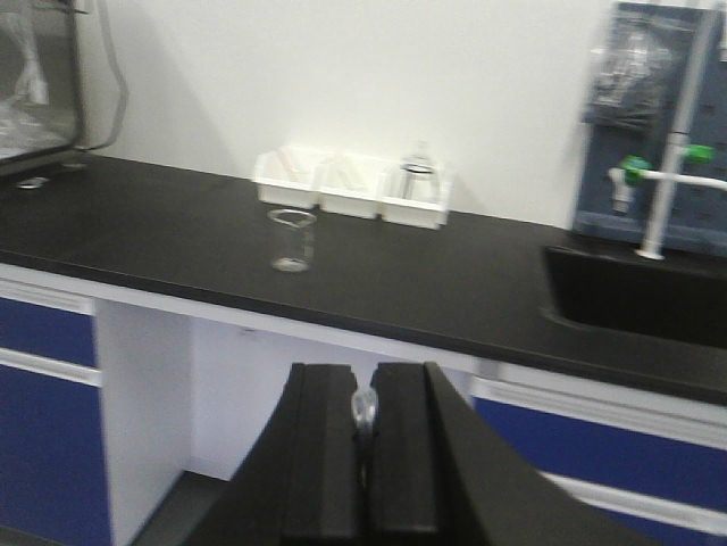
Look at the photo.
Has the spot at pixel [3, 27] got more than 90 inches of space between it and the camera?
No.

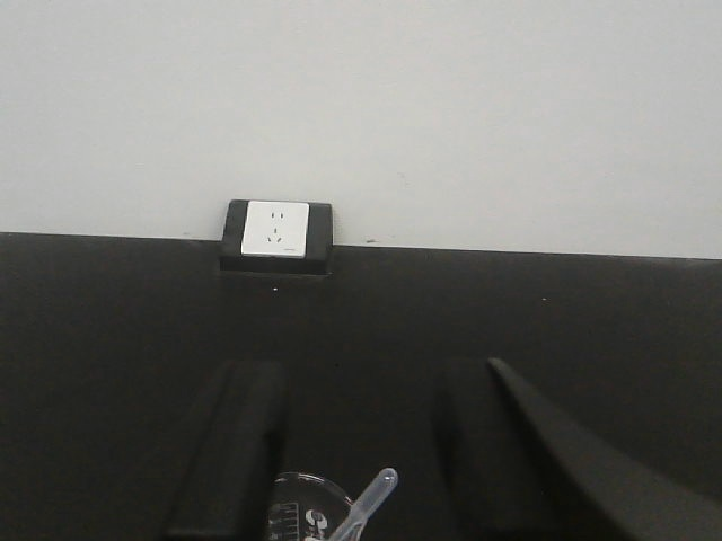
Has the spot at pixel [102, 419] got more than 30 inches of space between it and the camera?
No.

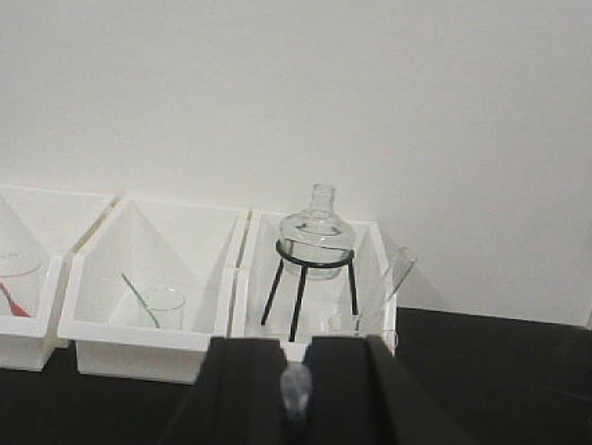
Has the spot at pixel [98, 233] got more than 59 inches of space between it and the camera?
No.

